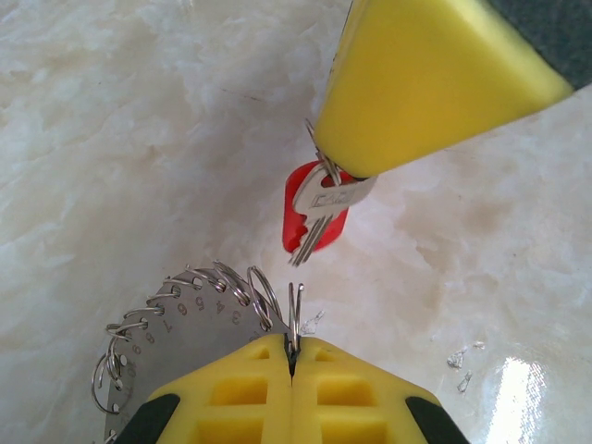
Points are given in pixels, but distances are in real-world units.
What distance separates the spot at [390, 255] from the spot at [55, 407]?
18.5cm.
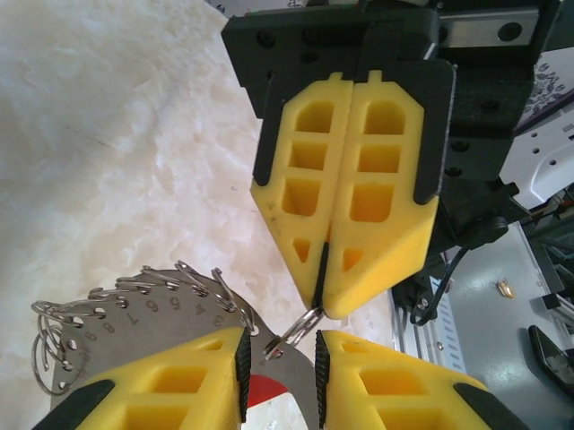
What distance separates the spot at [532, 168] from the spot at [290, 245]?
34.3cm.
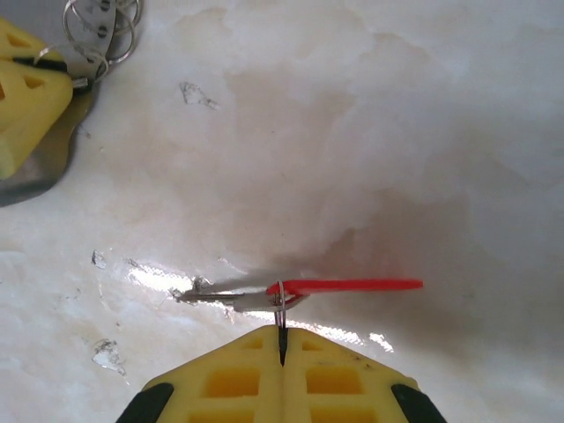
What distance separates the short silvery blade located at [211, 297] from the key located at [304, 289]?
3.7cm.
